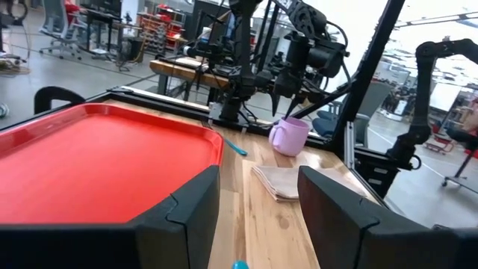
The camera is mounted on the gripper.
Toward the napkin located at (280,181), does the mug need to move up or down in the image?
Down

In the robot's view, is the mug wider than 7cm?
Yep

right or left: where does the tray located at (89,164) have to go to get to the napkin located at (280,181)?
Right

Which way along the image's horizontal axis does the mug need to go to meet the tray located at (89,164)? Reply with left or right.
Left

With respect to the camera, is the mug moved farther or closer when it's brought to the tray located at (89,164)?
Closer

